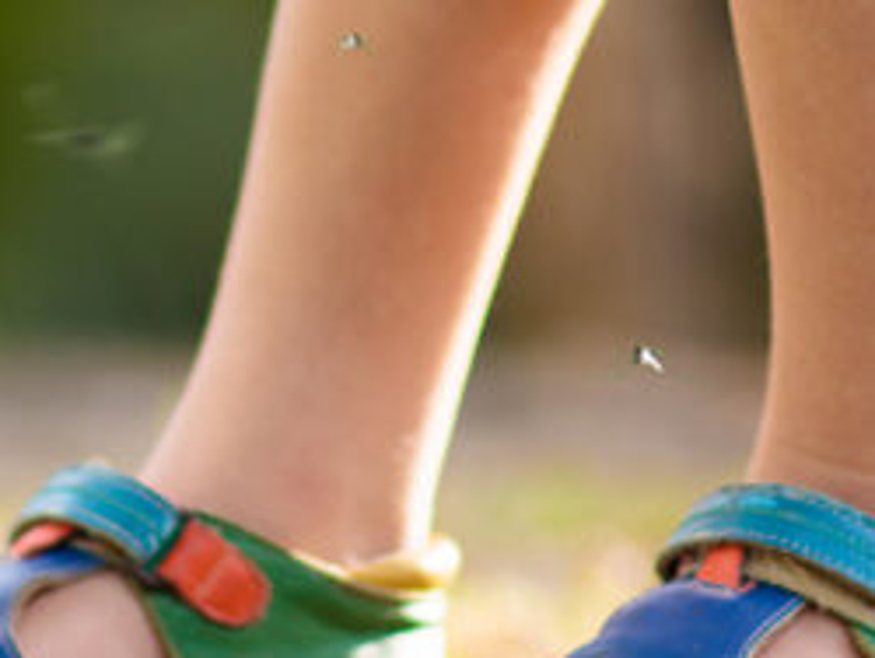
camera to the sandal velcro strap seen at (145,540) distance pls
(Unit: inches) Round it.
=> It's about 40 inches away.
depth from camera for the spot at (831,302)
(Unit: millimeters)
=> The depth is 956 millimeters.
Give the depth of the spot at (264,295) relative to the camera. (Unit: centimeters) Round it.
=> The camera is 104 centimeters from the spot at (264,295).
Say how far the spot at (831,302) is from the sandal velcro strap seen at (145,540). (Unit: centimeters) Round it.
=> It's about 18 centimeters.
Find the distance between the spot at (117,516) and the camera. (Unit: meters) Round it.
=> About 1.01 meters.
